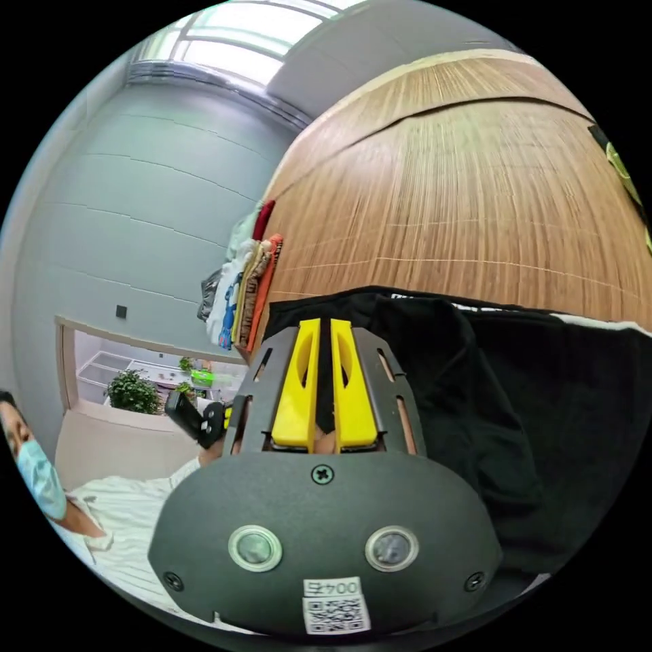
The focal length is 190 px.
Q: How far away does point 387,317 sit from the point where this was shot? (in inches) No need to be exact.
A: 9 inches.
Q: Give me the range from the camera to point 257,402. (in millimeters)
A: 69 millimeters.
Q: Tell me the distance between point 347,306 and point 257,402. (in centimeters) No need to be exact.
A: 24 centimeters.
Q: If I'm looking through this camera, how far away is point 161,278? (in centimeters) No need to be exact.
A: 123 centimeters.
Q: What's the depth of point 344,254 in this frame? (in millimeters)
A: 352 millimeters.
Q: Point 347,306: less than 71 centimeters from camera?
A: Yes.
